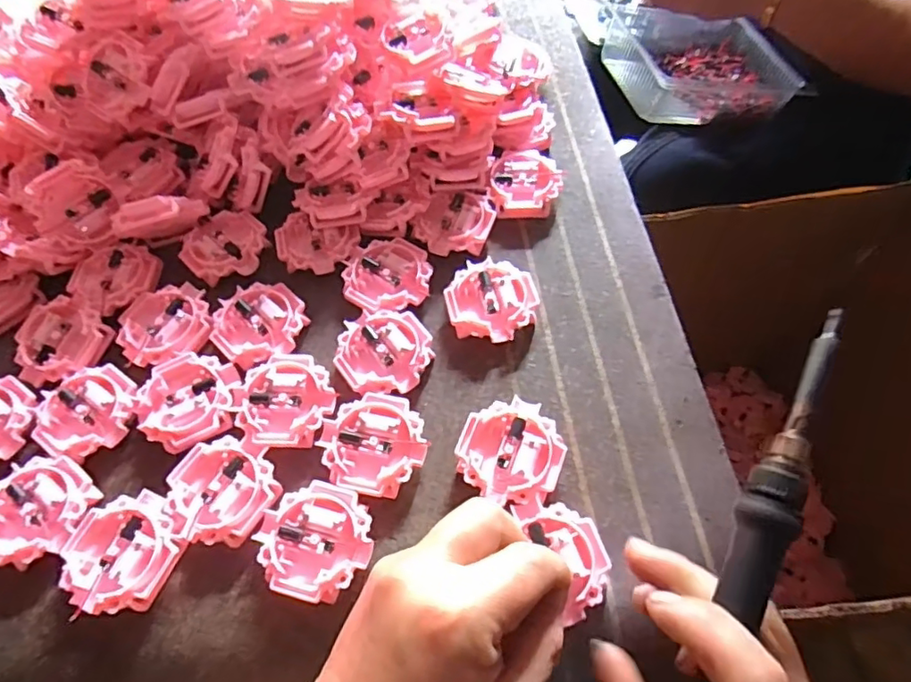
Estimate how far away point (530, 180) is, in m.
0.387
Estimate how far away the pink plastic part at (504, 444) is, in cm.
30.1
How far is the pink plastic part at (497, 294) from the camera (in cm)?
34.7
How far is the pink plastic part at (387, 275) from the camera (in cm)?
35.6
